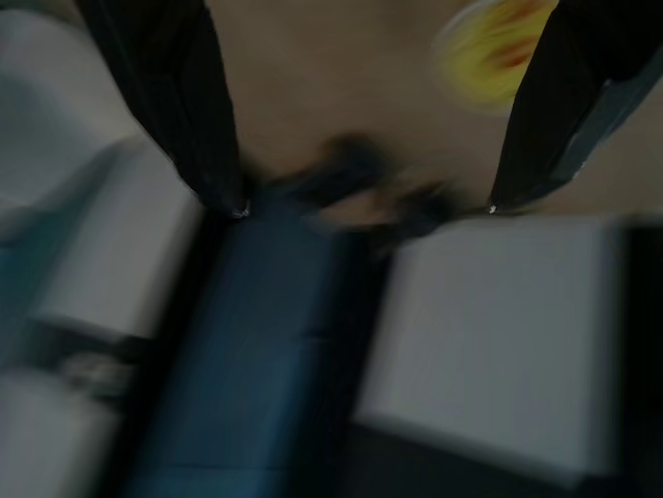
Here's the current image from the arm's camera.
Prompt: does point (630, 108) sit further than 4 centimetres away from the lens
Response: Yes

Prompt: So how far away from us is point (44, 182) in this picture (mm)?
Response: 898 millimetres

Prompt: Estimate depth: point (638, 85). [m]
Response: 0.063 metres

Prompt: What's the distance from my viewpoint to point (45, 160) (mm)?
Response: 889 millimetres

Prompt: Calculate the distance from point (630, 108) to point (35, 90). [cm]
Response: 106.6 centimetres

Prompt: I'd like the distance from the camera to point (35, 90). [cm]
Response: 84.1 centimetres

